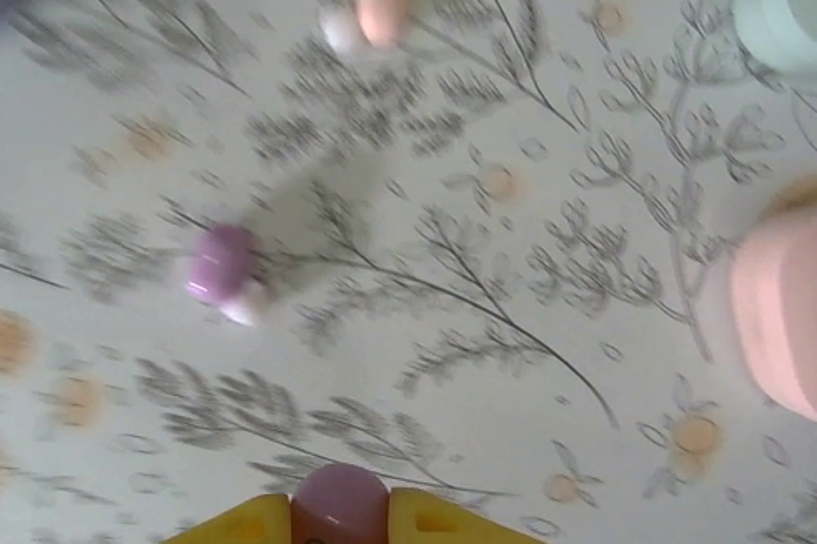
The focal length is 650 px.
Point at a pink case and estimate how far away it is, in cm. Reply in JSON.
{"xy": [796, 263], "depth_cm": 16.0}
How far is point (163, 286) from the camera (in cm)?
17.9
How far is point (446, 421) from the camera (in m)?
0.184
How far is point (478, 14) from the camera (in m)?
0.178
